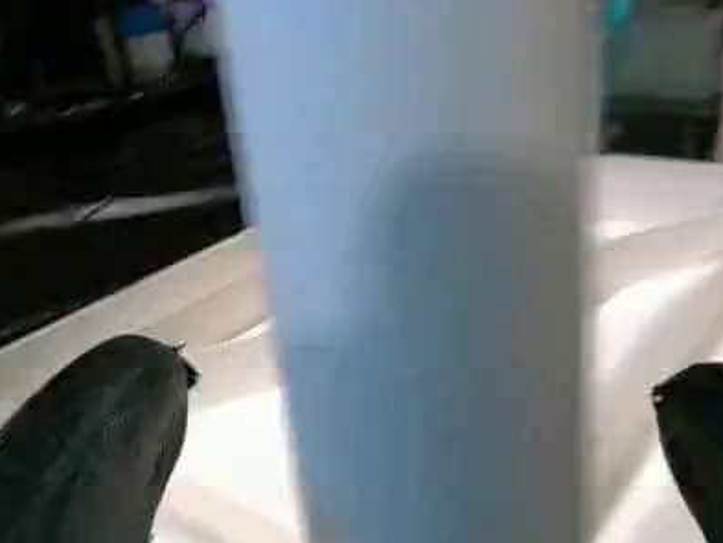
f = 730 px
the spot at x=712, y=302 camera distance (cm)	36
depth separation the spot at x=227, y=514 to the spot at x=619, y=361 (cm)	6
range the spot at x=628, y=475 to the spot at x=712, y=302 (cm)	15
farther-by the spot at x=247, y=536 vs the spot at x=81, y=446 (cm)	19
the spot at x=602, y=510 camera distance (cm)	24
